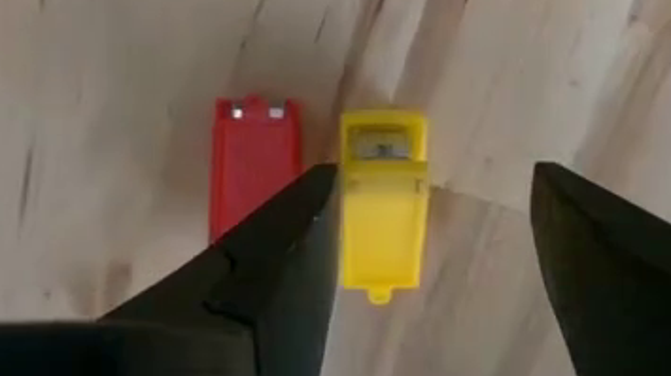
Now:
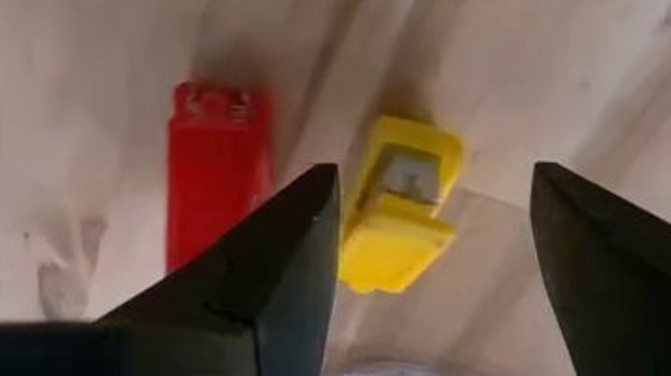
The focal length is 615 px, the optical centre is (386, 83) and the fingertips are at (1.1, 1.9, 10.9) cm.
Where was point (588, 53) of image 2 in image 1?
[571, 53]
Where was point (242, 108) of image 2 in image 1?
[281, 112]
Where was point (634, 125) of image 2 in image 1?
[621, 120]
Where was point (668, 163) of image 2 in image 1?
[656, 156]
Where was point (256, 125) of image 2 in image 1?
[292, 126]
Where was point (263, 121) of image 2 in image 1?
[297, 127]
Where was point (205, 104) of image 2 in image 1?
[246, 109]
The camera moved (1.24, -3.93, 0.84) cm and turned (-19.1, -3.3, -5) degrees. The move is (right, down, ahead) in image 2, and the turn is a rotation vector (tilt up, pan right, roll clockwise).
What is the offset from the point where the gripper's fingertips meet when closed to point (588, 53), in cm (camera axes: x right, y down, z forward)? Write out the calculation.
Match in image 1: (571, 53)
Lens distortion: small
Corrected for the turn = (571, 53) rotated by (19.1, 3.3, 5) degrees = (637, -147)
Parallax in y = -147 - 53 = -200 px
Pixels from centre = -147 - 83 = -230 px
Depth = (focal length * move down - pixels from centre * move ahead) / parallax = (615 * (-3.93) - (-230) * 0.84) / (-200) = (-2416.95 - (-193.2)) / (-200) = -2223.75 / (-200) = 11.1 cm
Right of the camera = (x - centre x) * depth / focal length = (588 - 386) * 11.1 / 615 = 3.6 cm
Down from the camera = (y - centre y) * depth / focal length = (53 - 83) * 11.1 / 615 = -0.5 cm
From the fingertips = (right, down, depth) - fingertips = (3.6, -0.5, 11.1) - (1.1, 1.9, 10.9) = (2.5, -2.4, 0.2) cm
Between the fingers? no
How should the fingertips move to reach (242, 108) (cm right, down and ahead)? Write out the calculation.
Match in image 1: (281, 112)
Lens distortion: small
Corrected for the turn = (281, 112) rotated by (19.1, 3.3, 5) degrees = (321, -105)
Parallax in y = -105 - 108 = -213 px
Pixels from centre = -105 - 83 = -188 px
Depth = (focal length * move down - pixels from centre * move ahead) / parallax = (615 * (-3.93) - (-188) * 0.84) / (-213) = (-2416.95 - (-157.92)) / (-213) = -2259.03 / (-213) = 10.6 cm
Right of the camera = (x - centre x) * depth / focal length = (242 - 386) * 10.6 / 615 = -2.5 cm
Down from the camera = (y - centre y) * depth / focal length = (108 - 83) * 10.6 / 615 = 0.4 cm
From the fingertips = (right, down, depth) - fingertips = (-2.5, 0.4, 10.6) - (1.1, 1.9, 10.9) = (-3.6, -1.5, -0.3) cm
Between the fingers? maybe
